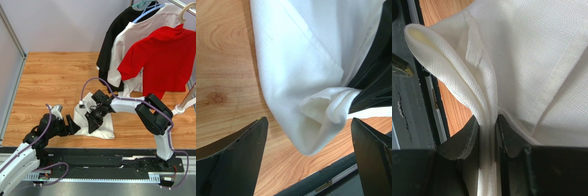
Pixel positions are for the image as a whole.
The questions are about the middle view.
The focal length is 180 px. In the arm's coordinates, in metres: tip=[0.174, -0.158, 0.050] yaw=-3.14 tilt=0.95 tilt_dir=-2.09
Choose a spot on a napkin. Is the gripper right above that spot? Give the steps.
Napkin: pixel (297, 61)
Where the gripper would land: (294, 117)
Error right in the picture: about 0.013 m
Error up in the picture: about 0.055 m
Picture right, in the arm's axes = (cos(yaw), sin(yaw)) = (cos(-3.14), sin(-3.14)) = (-1.000, -0.002)
Picture up, in the arm's axes = (-sin(yaw), cos(yaw)) = (0.002, -1.000)
Move = error right * picture right + error up * picture up = 0.013 * (-1.000, -0.002) + 0.055 * (0.002, -1.000) = (-0.013, -0.055) m
Goal = tip + move = (0.174, -0.158) + (-0.013, -0.055) = (0.161, -0.213) m
Distance to move = sqrt((-0.013)^2 + (-0.055)^2) = 0.057 m
Lined up (within 0.02 m)? 0.057 >= 0.02, so no
